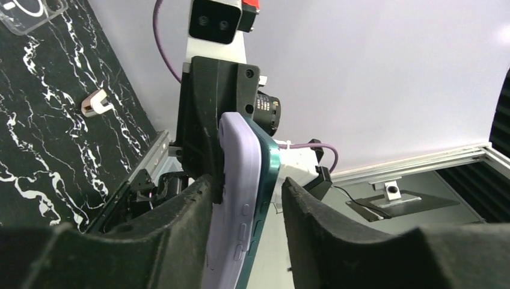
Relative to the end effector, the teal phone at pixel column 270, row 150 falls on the right.
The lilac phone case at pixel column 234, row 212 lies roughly 2 centimetres from the fingertips.
